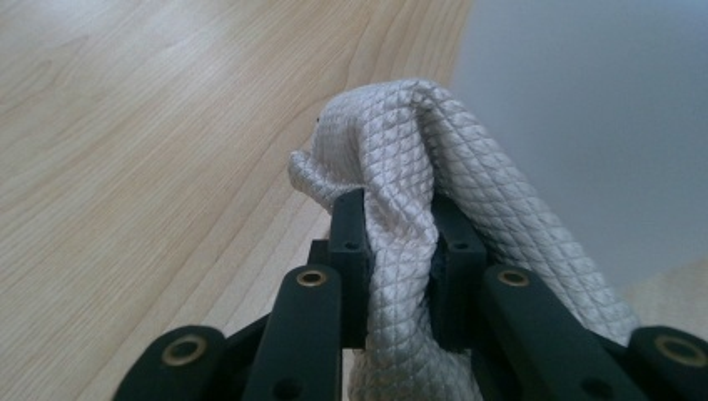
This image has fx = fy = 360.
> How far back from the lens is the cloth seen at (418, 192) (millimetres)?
It's roughly 90 millimetres from the lens.
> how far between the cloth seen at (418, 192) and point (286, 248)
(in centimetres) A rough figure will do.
8 centimetres
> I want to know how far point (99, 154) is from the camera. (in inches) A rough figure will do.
About 7 inches from the camera.
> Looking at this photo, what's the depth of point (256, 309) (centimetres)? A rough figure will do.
The camera is 14 centimetres from point (256, 309).
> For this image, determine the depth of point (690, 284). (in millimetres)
143 millimetres, roughly.
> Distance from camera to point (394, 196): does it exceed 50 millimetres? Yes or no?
yes
